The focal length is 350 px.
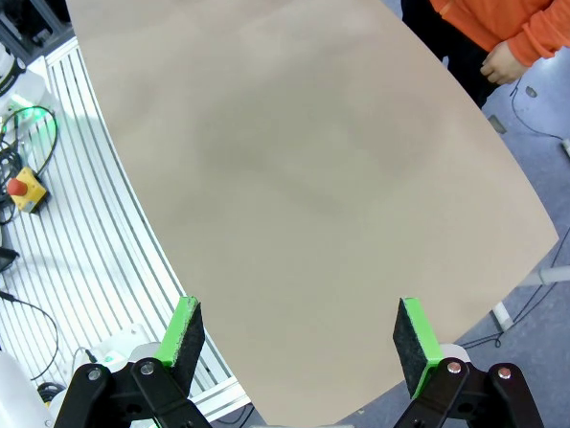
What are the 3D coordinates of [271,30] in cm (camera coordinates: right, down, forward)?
(-2.6, -34.9, 59.7)

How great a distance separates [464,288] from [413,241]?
11.5 cm

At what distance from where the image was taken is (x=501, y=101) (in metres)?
1.563

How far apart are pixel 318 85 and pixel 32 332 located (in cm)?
81.3

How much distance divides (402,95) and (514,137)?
1.392m

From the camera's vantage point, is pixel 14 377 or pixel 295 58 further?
pixel 295 58

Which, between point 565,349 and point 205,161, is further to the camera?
point 565,349

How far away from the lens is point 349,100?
55.9cm

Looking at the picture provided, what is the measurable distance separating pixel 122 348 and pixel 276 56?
0.630 metres

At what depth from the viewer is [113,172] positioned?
0.693 metres

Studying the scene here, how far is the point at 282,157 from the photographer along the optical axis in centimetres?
53.8

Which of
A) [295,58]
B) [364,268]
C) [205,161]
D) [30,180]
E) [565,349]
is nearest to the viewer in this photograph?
[364,268]

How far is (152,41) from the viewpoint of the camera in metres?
0.601

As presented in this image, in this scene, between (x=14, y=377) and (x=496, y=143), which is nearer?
(x=14, y=377)

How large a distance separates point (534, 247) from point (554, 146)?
1.528m

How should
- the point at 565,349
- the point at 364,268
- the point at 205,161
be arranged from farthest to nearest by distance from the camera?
1. the point at 565,349
2. the point at 205,161
3. the point at 364,268

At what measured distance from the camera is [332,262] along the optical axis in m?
0.501

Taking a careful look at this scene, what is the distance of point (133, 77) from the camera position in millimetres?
583

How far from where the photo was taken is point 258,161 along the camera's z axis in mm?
538

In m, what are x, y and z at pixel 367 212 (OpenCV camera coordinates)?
(0.125, -0.003, 0.517)

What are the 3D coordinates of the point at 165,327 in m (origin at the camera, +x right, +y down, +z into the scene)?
(-0.232, 0.220, 0.620)

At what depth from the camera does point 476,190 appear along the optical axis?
1.711 feet

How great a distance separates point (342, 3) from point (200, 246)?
21.55 inches
